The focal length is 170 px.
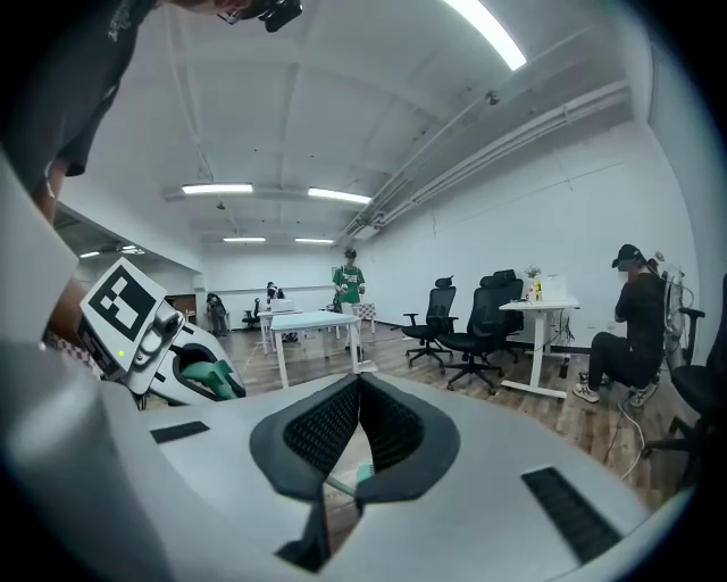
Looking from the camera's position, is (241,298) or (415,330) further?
(241,298)

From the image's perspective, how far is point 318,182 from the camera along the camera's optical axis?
11.299 feet

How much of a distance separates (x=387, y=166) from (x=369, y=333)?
378.4 cm

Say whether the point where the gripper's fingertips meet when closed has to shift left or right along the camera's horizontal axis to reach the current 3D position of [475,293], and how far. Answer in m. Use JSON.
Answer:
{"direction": "right", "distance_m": 1.366}

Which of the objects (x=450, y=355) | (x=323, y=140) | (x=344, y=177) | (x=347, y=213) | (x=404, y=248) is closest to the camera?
(x=450, y=355)

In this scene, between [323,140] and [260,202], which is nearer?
[323,140]

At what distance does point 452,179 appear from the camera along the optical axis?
2.25m

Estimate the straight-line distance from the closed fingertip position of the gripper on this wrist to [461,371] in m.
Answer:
1.80

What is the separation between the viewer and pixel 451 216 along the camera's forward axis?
2860 millimetres

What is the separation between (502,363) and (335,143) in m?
4.13

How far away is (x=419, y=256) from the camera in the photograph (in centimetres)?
368.9

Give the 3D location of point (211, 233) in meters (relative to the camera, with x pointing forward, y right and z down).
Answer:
(4.136, -4.575, -1.700)

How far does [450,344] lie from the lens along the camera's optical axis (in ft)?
4.71

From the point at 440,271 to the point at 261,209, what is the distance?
15.206 ft

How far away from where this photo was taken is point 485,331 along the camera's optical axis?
1467 mm

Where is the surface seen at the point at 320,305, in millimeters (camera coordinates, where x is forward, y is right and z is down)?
(6056, -1450, 584)

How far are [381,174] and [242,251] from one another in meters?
4.97

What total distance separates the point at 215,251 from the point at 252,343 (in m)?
3.75

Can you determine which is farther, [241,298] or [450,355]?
[241,298]

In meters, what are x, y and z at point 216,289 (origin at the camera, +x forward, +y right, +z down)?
(4.739, -4.842, 0.010)

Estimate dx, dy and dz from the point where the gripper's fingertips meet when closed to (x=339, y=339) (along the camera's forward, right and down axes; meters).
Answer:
(3.649, -0.491, 1.081)

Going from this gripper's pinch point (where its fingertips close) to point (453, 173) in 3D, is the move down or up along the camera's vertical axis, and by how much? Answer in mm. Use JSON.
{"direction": "up", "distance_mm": 1812}

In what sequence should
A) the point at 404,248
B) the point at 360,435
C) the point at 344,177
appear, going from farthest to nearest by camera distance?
the point at 404,248, the point at 344,177, the point at 360,435

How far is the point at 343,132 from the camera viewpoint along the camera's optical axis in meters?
2.27

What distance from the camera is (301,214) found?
14.822ft

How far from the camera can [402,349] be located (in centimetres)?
266.5

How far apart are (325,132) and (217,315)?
569.0cm
